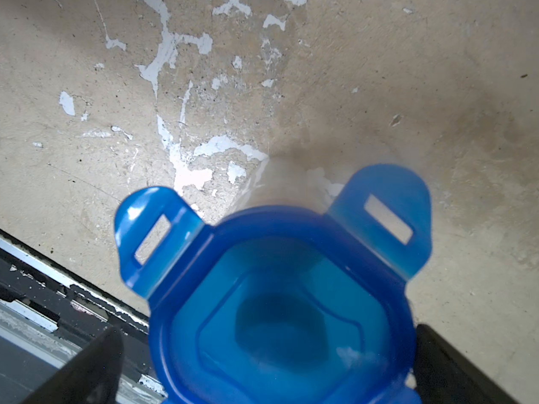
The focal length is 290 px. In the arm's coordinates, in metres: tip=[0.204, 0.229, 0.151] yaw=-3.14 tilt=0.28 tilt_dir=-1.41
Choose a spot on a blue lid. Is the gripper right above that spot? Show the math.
Blue lid: at (282, 327)
Going straight down, the gripper lands at: (266, 343)
Gap right in the picture ≈ 0.005 m
Gap up in the picture ≈ 0.007 m
Picture right, in the arm's axes = (cos(yaw), sin(yaw)) = (cos(-3.14), sin(-3.14)) = (-1.000, -0.002)
Picture up, in the arm's axes = (-sin(yaw), cos(yaw)) = (0.002, -1.000)
Move = gap right × picture right + gap up × picture up = 0.005 × (-1.000, -0.002) + 0.007 × (0.002, -1.000) = (-0.005, -0.007) m
New position = tip + move = (0.204, 0.229) + (-0.005, -0.007) = (0.199, 0.222) m
Length of the move = √((-0.005)² + (-0.007)²) = 0.009 m
Lined up (within 0.02 m)? 0.009 < 0.02, so yes
